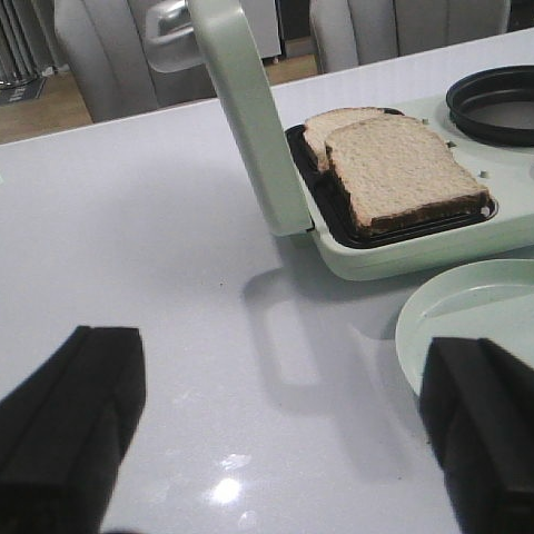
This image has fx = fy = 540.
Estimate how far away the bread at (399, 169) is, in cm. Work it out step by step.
Actual span: about 10.0 cm
Endpoints: (338, 183), (453, 158)
Apparent span = sqrt((453 - 338)^2 + (183 - 158)^2) = 118 px
Depth = focal length * actual span / apparent span = 540 * 10.0 / 118 = 45.8 cm
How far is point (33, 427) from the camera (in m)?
0.08
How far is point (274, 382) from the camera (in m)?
0.40
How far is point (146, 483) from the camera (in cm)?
35.3
